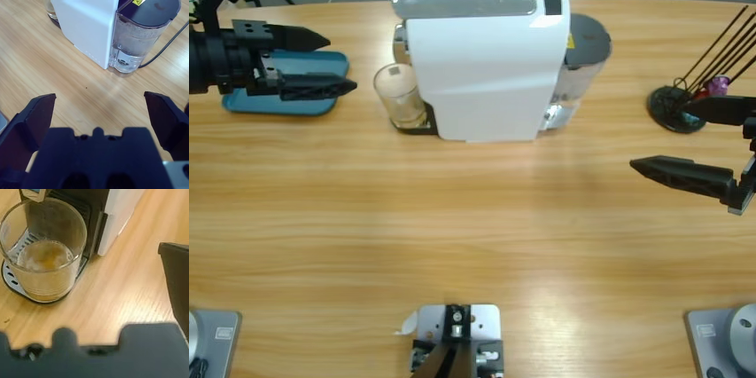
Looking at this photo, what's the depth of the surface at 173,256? 11.4 cm.
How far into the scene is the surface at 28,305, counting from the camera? 28.7 cm.
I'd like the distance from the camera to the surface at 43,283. 22.1 cm.
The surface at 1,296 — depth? 28.5 cm.
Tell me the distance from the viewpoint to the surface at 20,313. 28.2 cm.
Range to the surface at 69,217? 22.2 cm.
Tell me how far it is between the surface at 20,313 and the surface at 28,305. 1.3 cm.
